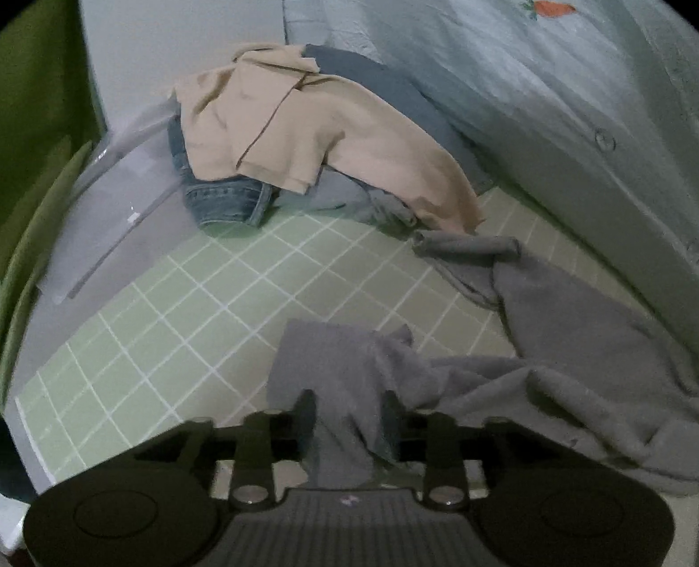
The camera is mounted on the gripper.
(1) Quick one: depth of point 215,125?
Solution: 32.0 centimeters.
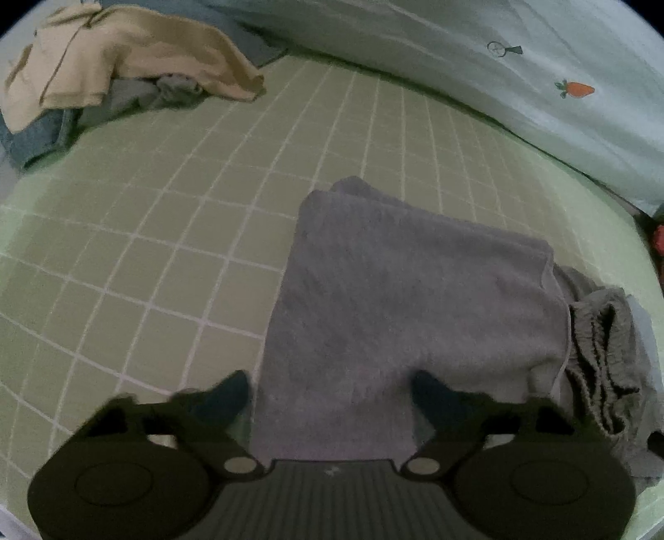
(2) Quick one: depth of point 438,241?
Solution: 20.3 centimeters.
